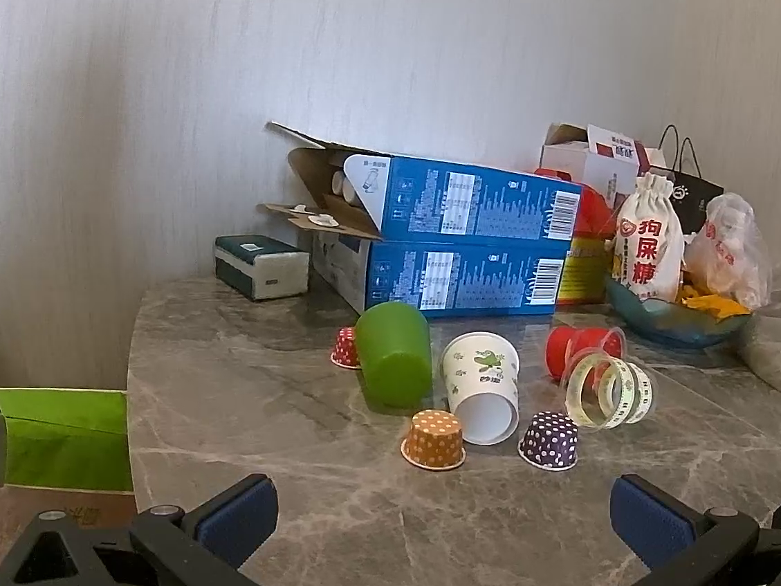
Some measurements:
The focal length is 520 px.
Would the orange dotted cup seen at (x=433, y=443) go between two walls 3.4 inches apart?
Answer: Yes
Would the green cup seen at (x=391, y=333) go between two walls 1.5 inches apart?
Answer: No
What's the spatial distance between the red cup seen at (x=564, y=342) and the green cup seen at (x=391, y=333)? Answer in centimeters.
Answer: 18.6 centimeters
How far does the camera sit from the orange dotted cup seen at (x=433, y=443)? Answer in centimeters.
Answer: 36.8 centimeters
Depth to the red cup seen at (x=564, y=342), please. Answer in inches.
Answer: 20.6 inches
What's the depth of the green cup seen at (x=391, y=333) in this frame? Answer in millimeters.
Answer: 447 millimeters
